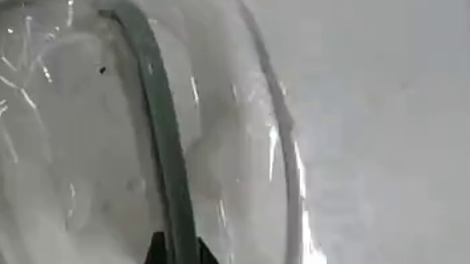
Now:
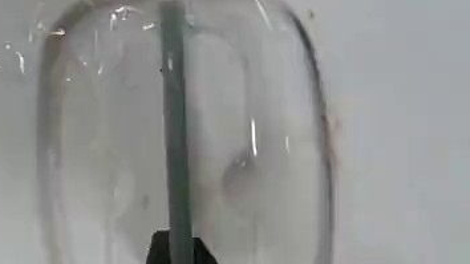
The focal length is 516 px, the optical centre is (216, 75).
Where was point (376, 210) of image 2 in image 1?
out of view
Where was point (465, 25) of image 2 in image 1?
out of view
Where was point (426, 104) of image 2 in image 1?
out of view
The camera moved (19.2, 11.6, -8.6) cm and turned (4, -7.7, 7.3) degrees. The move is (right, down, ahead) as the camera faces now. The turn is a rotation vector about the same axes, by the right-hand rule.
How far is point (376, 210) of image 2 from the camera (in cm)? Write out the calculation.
Match in image 1: out of view, so can't triangulate
Estimated depth ≈ 18.9 cm
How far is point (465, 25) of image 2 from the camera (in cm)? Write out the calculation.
Match in image 1: out of view, so can't triangulate
Estimated depth ≈ 17.9 cm
